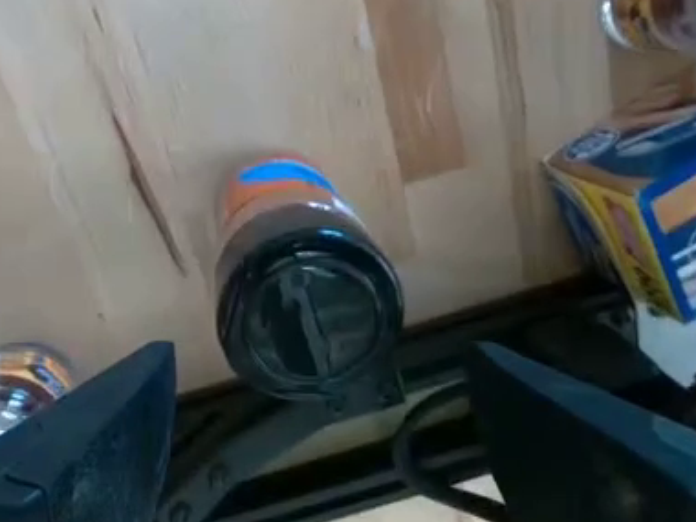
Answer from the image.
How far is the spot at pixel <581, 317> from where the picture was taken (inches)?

9.6

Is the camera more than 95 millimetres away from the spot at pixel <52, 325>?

Yes

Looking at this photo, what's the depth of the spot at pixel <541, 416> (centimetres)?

8.6

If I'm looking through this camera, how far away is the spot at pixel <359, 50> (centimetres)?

22.2

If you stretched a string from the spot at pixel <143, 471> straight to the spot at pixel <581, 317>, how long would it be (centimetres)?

20.0

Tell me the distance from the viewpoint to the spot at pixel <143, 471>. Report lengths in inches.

3.3

